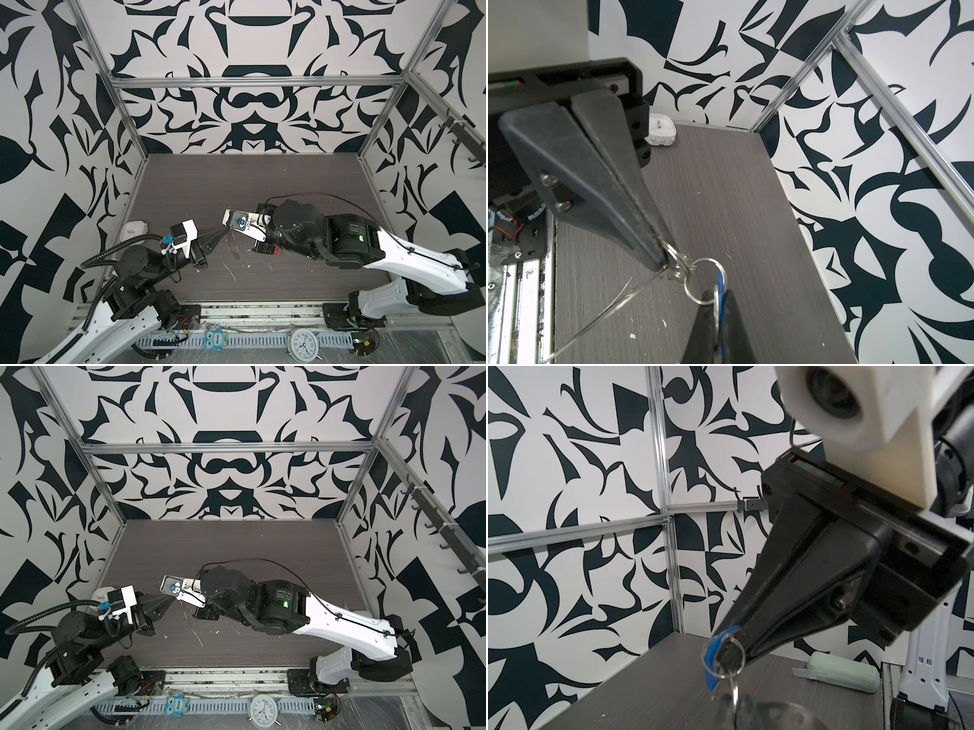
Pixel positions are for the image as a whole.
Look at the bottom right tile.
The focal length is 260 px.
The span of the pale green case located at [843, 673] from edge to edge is 70mm.
